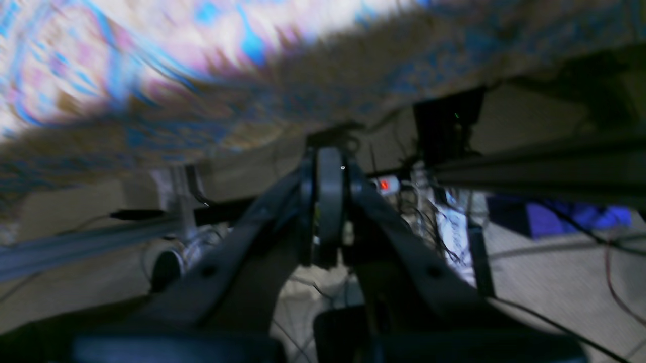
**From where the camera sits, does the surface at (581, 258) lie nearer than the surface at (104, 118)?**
No.

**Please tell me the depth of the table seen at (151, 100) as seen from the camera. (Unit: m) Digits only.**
0.18

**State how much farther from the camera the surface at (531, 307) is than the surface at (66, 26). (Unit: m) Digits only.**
0.61

